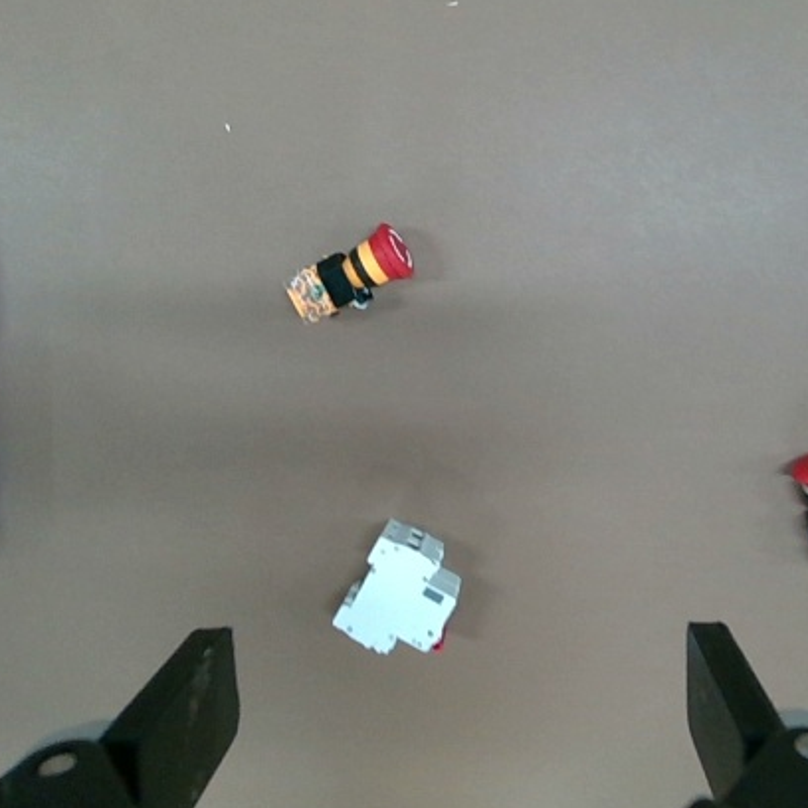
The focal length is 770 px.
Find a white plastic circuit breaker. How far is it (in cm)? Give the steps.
Pixel: (397, 587)
Edges: (375, 651), (437, 540)
Span in the image = √((437 - 375)² + (651 - 540)²) = 127 px
Real span ≈ 8.5 cm
Depth = focal length × real span / span in the image = 770 × 8.5 / 127 = 51.5 cm
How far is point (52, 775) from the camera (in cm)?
10.0
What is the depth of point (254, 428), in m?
0.531
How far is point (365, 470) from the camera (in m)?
0.533
